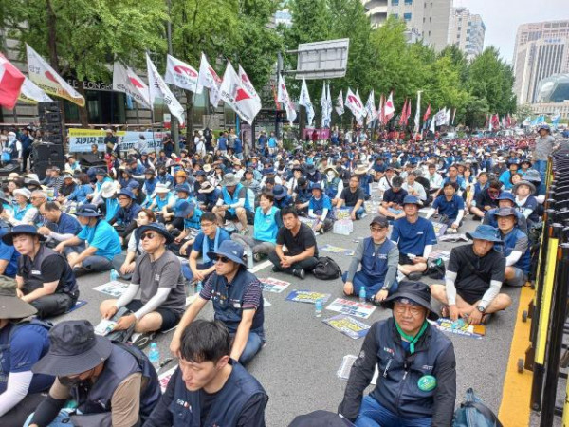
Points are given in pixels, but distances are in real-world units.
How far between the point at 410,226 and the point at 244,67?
72.0 ft

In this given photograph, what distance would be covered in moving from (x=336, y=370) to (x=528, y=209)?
232 inches

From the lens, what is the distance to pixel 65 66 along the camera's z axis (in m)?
17.9

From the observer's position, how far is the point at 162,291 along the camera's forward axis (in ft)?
15.8

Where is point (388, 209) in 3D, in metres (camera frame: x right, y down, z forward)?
(2.55, -0.10, 10.50)

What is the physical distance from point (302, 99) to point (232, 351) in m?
20.4

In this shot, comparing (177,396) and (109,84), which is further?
(109,84)

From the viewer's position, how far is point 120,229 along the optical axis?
9305mm

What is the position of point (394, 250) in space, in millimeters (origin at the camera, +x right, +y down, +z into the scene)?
(1539, 509, 5945)

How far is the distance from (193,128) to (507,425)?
101 ft

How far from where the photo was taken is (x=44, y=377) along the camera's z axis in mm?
3334

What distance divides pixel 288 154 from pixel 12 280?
21530 mm

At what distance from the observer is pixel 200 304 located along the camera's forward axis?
4375mm

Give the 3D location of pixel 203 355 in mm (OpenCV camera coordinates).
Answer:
(-430, 751, 2262)

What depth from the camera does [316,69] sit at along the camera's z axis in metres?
20.9

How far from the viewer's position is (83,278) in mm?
7289

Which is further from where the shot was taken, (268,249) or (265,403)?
(268,249)

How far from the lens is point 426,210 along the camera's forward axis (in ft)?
41.4

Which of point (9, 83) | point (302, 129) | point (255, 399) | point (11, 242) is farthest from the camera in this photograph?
point (302, 129)

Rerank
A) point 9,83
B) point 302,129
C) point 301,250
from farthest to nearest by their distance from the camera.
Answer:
point 302,129, point 9,83, point 301,250

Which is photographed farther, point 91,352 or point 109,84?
point 109,84

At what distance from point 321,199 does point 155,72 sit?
8.07 metres

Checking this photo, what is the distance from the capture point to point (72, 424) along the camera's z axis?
295 cm
